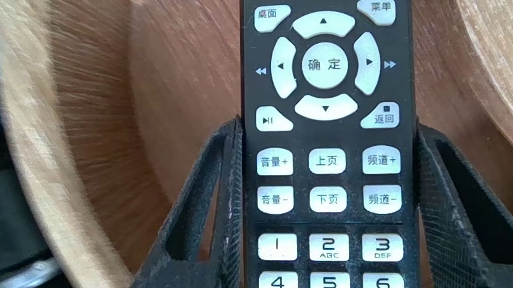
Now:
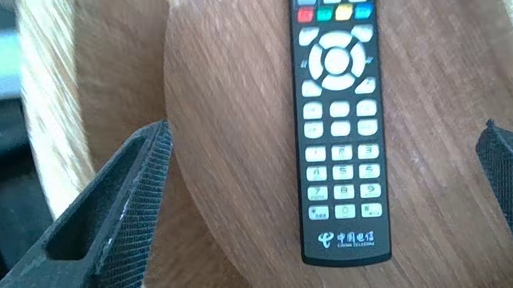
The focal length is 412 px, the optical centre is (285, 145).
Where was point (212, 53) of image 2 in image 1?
[178, 51]
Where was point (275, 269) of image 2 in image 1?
hidden
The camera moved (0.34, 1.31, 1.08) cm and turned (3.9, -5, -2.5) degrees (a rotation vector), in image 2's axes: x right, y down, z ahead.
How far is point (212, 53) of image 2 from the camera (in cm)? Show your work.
Match in image 1: (178, 51)
Lens distortion: small
Corrected for the turn = (178, 51) rotated by (-3.9, 5, 2.5) degrees = (220, 78)
Disparity in y = 78 - 53 = 25 px
Pixels from centre = 78 - 145 = -67 px
Depth = (focal length × move down - pixels from centre × move ahead) / disparity = (412 × 1.31 - (-67) × 1.08) / 25 = (539.72 - (-72.36)) / 25 = 612.08 / 25 = 24.5 cm
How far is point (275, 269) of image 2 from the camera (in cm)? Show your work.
Match in image 1: hidden, so can't triangulate
Depth by eye ≈ 24.8 cm
